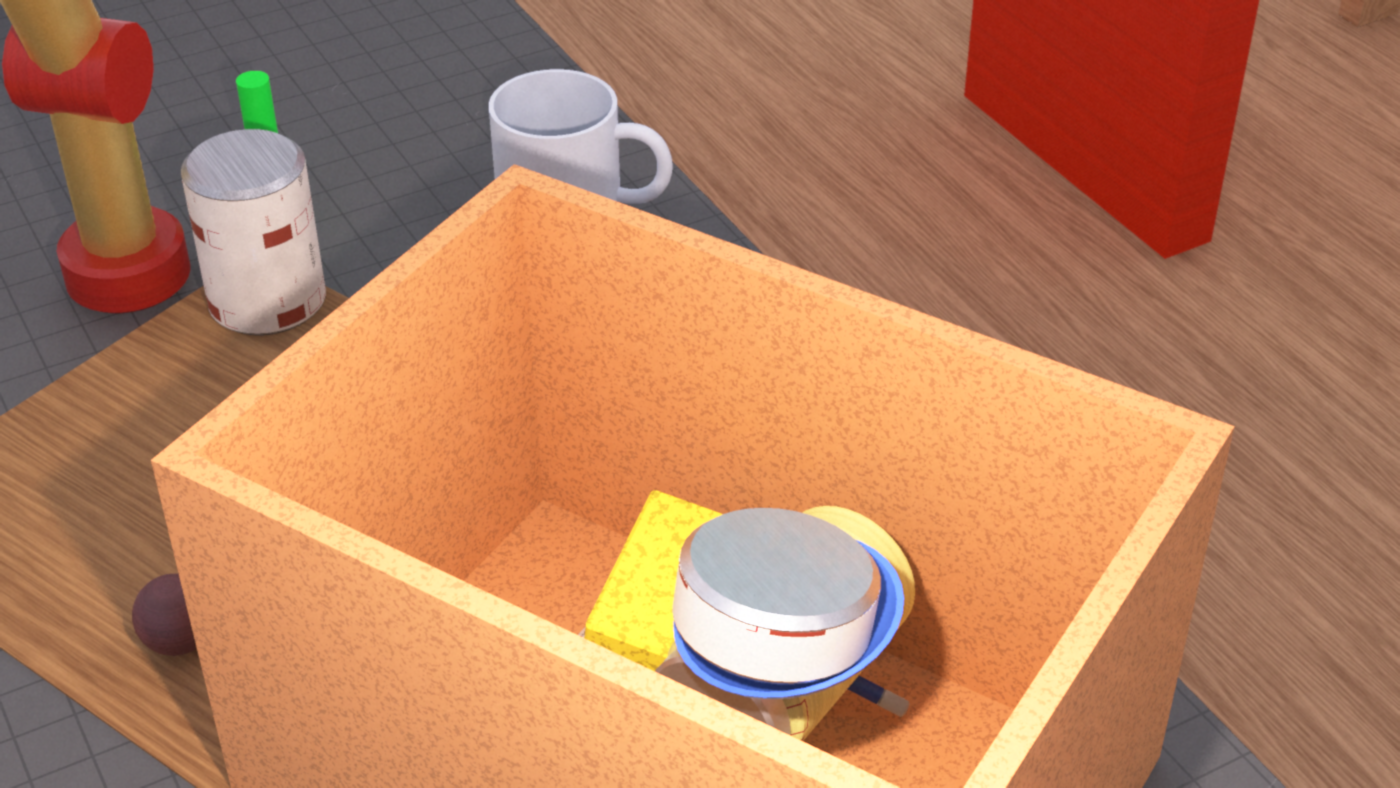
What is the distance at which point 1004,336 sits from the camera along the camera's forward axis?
7.699 ft

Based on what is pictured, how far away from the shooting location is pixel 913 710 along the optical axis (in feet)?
3.36

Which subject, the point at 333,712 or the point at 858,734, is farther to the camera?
the point at 858,734

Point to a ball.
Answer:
(163, 617)

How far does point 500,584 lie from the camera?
1.09 m

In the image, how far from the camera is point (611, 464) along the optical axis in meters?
1.09

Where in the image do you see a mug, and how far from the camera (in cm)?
(565, 114), 135.6 cm

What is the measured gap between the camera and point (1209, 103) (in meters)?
2.32

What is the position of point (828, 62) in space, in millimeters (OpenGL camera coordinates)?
(179, 463, -2810)

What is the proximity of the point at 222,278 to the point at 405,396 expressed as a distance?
0.993 feet

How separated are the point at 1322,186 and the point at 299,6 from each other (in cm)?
149.5

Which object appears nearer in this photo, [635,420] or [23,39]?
[635,420]

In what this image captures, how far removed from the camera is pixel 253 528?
2.734 ft

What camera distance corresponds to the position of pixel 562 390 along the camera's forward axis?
42.39 inches

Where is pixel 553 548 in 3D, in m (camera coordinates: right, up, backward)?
(-0.081, -0.085, -1.113)

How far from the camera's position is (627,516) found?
110.9 cm

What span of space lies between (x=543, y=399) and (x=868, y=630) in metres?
0.31

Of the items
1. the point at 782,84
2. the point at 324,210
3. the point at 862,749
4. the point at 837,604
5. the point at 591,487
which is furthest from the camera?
the point at 782,84

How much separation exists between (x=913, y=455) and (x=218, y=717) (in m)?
0.35
